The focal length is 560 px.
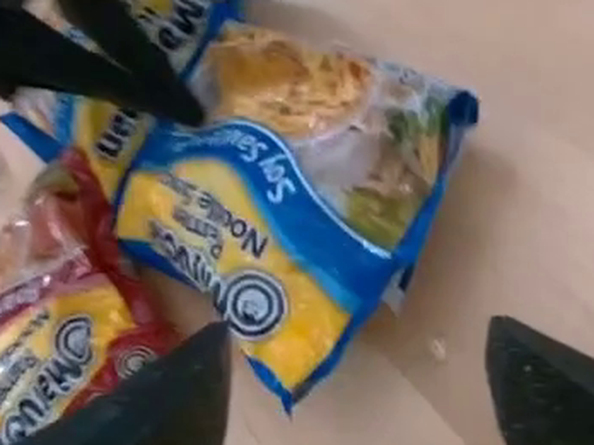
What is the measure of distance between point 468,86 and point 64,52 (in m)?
0.146

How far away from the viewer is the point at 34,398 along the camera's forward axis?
228 mm

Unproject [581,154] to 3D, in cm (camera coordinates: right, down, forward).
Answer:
(9.0, -2.2, 17.4)

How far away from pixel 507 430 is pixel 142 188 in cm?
17.8

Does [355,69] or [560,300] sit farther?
[355,69]

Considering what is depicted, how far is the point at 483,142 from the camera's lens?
0.628 ft

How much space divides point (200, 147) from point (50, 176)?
0.309 feet

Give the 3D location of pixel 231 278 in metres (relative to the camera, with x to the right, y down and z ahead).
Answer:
(-0.022, 0.019, 0.187)

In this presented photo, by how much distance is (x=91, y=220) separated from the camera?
25.5cm

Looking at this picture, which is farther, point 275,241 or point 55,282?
point 55,282

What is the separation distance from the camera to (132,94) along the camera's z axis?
217 millimetres

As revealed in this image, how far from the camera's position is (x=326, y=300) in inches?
6.65

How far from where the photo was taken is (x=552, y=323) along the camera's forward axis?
0.163 m

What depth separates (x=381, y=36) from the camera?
0.745ft

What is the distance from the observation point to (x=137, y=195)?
0.234m

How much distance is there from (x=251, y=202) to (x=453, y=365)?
0.085 m

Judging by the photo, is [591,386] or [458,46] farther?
[458,46]

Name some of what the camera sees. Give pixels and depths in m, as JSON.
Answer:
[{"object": "blue packet", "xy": [273, 217], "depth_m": 0.182}]
